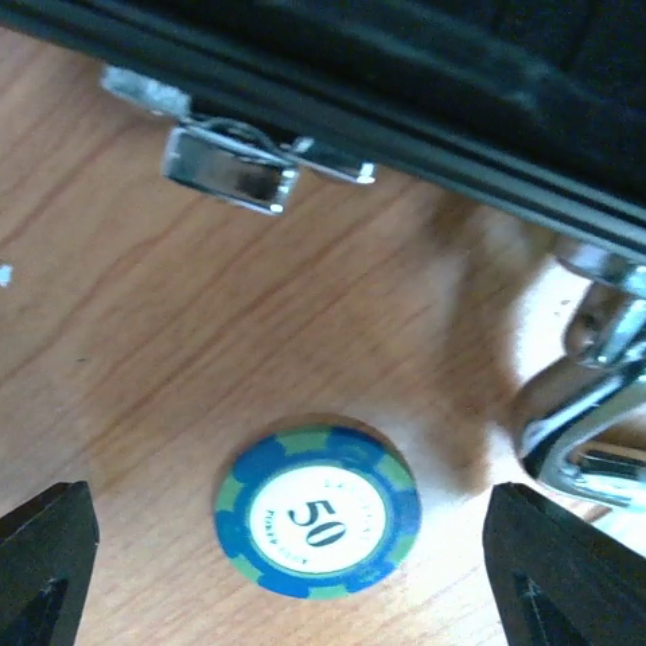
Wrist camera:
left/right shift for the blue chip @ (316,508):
right by 0.5 centimetres
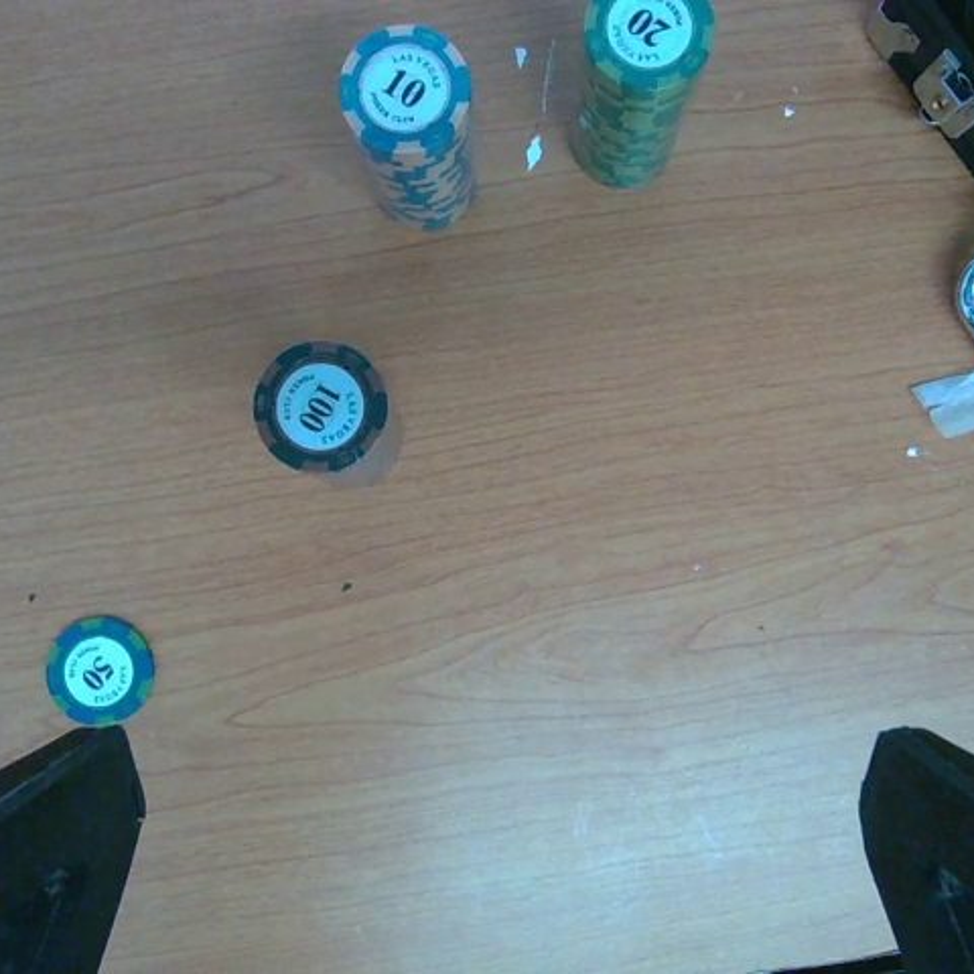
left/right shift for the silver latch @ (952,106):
right by 16.4 centimetres
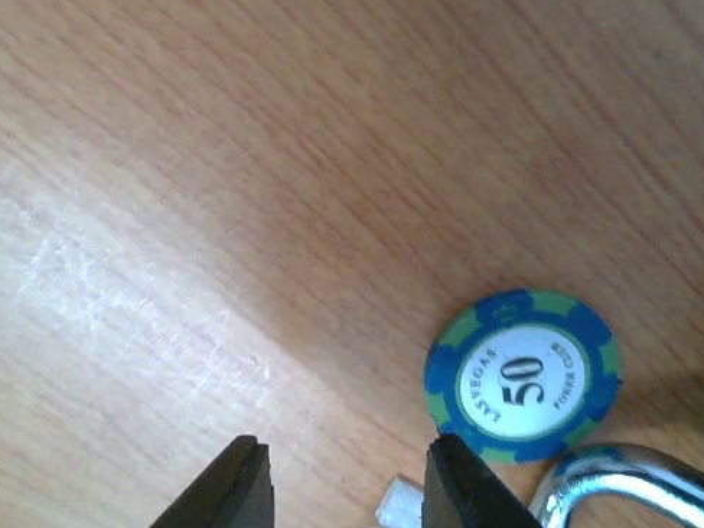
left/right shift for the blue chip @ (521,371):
right by 3.5 centimetres
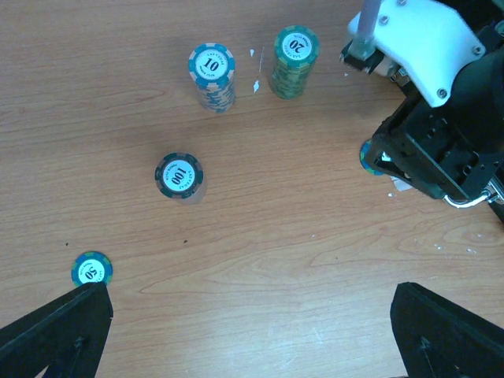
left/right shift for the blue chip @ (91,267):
left by 15.8 centimetres
